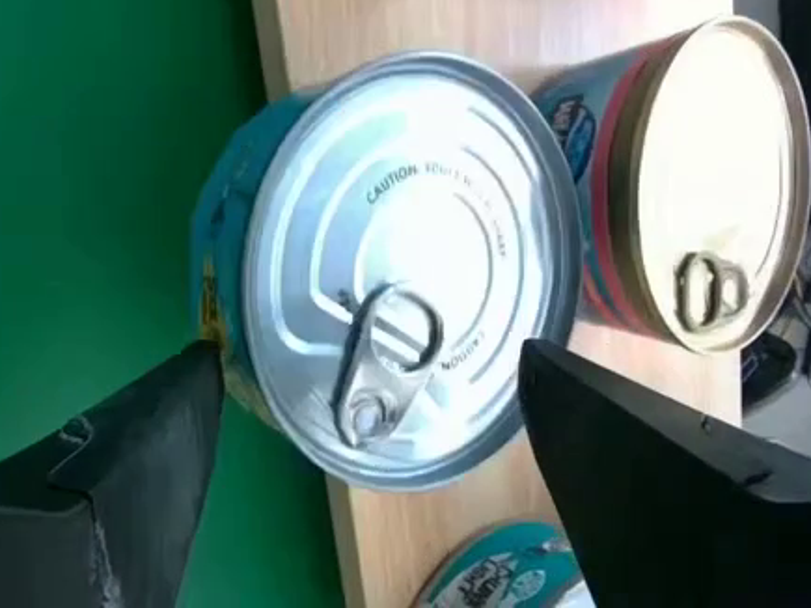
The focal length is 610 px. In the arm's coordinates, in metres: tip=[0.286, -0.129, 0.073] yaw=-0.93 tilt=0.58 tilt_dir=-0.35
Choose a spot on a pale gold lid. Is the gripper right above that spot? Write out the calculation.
Pale gold lid: at (713, 179)
Going straight down, the gripper lands at: (370, 365)
Gap right in the image ≈ 0.099 m
Gap up in the image ≈ 0.038 m
Image right, in the arm's axes = (cos(yaw), sin(yaw)) = (cos(-0.93), sin(-0.93)) = (0.598, -0.802)
Image up, in the arm's axes = (-sin(yaw), cos(yaw)) = (0.802, 0.598)
Move = gap right × image right + gap up × image up = 0.099 × (0.598, -0.802) + 0.038 × (0.802, 0.598) = (0.090, -0.057) m
Goal = tip + move = (0.286, -0.129) + (0.090, -0.057) = (0.376, -0.186) m
Distance to move = √(0.090² + (-0.057)²) = 0.107 m
Lined up (within 0.02 m)? 0.107 ≥ 0.02, so no
